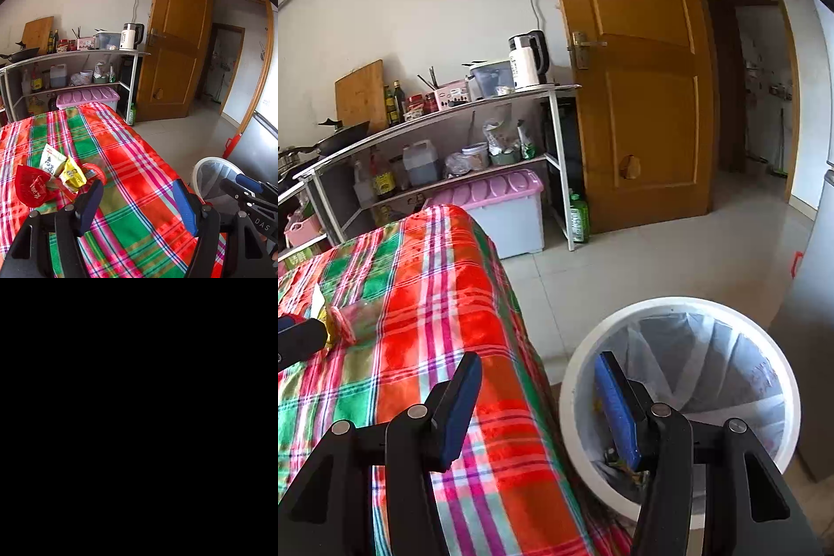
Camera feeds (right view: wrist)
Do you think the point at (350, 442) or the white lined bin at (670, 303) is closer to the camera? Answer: point at (350, 442)
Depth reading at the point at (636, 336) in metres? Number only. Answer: 0.298
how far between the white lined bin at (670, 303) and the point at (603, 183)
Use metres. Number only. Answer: 1.026
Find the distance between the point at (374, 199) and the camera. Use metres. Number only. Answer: 1.099
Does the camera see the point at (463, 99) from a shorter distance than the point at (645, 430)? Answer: No.
